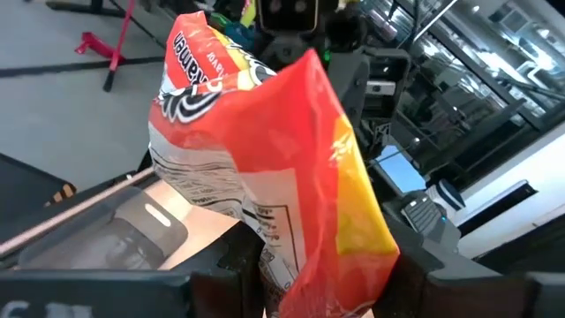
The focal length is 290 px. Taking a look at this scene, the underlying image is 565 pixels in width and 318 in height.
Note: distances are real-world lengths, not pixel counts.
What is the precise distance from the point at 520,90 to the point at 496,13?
2.649 feet

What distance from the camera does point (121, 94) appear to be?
6.509 ft

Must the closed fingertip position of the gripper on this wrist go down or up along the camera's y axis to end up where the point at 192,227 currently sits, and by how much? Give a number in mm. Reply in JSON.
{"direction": "down", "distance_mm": 122}

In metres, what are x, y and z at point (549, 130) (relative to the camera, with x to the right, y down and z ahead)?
(2.643, -0.313, 2.828)

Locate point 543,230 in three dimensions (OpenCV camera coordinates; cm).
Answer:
(57.3, 15.4, 62.8)

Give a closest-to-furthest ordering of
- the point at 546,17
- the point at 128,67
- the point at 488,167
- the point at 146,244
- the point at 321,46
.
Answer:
1. the point at 321,46
2. the point at 146,244
3. the point at 128,67
4. the point at 546,17
5. the point at 488,167

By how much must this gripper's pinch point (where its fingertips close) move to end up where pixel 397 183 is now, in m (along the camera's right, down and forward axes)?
(0.451, 0.070, 1.060)

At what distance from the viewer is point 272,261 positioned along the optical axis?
0.077 meters

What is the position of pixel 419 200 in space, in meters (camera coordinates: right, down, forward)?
(0.624, 0.178, 1.319)

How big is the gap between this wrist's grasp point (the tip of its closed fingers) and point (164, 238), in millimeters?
513

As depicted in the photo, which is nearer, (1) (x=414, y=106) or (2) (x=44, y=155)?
(2) (x=44, y=155)

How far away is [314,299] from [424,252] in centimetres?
2.9

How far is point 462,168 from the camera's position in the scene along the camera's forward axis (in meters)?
3.433

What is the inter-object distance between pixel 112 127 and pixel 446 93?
3.185m

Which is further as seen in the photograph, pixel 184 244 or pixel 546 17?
pixel 546 17

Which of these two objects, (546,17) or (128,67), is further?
(546,17)

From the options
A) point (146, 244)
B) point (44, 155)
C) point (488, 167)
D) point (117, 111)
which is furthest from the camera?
point (488, 167)

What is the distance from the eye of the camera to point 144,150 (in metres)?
1.765

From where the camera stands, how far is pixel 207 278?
1.74 inches

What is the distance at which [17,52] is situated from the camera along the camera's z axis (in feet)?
5.474

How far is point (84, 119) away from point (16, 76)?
39.1 centimetres

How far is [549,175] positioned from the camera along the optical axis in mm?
2566

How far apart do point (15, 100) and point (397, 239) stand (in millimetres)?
2012

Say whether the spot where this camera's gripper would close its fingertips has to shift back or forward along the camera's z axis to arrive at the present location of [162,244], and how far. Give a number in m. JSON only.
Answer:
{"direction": "forward", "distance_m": 0.432}

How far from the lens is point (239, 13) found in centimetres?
210.2

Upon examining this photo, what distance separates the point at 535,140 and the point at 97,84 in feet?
13.028

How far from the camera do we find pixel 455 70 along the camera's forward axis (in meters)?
3.011
